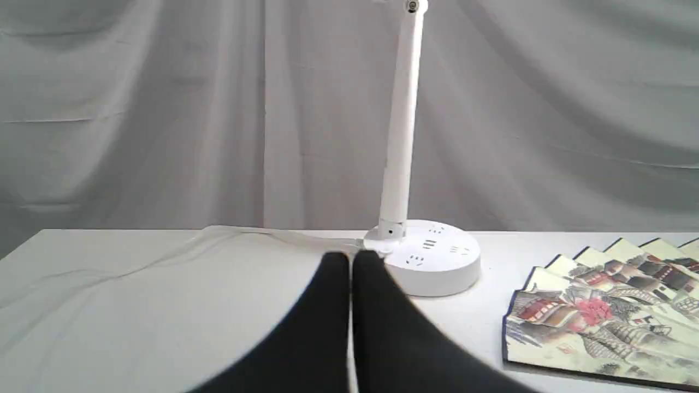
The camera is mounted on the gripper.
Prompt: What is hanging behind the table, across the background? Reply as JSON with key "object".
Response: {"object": "grey curtain"}

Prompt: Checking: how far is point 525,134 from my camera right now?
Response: Somewhere near 1.59 m.

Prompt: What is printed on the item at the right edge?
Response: Colourful pictures, including a pink flower

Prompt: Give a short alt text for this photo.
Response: White tabletop before a grey curtain

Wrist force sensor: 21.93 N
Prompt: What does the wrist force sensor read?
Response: 21.93 N

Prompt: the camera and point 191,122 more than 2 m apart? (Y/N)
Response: N.

